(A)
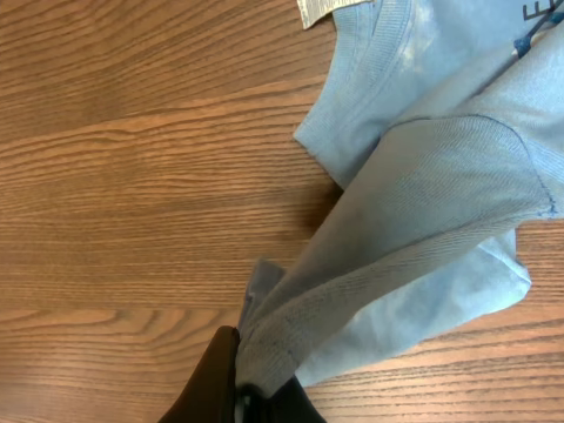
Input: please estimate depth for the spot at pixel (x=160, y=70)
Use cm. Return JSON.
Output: {"result_cm": 27.8}
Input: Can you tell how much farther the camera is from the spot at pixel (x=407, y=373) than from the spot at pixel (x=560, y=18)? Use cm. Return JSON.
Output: {"result_cm": 5.3}
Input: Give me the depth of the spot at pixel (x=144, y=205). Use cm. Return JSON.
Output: {"result_cm": 30.1}
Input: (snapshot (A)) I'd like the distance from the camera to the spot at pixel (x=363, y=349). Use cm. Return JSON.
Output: {"result_cm": 26.7}
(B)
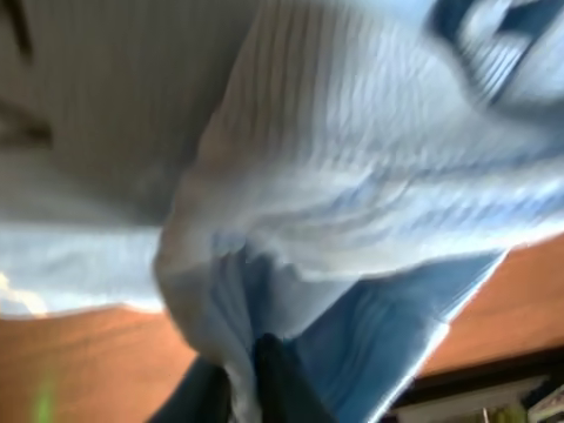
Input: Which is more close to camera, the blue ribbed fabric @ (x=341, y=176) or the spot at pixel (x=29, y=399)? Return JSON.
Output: {"result": "blue ribbed fabric @ (x=341, y=176)"}
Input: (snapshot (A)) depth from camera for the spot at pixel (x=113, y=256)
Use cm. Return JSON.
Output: {"result_cm": 31.8}
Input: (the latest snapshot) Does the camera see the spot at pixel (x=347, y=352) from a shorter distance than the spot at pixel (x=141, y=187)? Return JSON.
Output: {"result": false}
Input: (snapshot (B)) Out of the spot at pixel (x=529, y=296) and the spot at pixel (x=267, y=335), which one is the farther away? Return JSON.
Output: {"result": "spot at pixel (x=529, y=296)"}
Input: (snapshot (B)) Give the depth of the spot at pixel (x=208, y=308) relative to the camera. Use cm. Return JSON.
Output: {"result_cm": 8.0}
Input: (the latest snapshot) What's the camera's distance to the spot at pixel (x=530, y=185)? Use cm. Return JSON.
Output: {"result_cm": 7.3}
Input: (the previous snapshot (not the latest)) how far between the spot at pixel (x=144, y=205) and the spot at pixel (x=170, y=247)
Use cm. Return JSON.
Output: {"result_cm": 4.0}
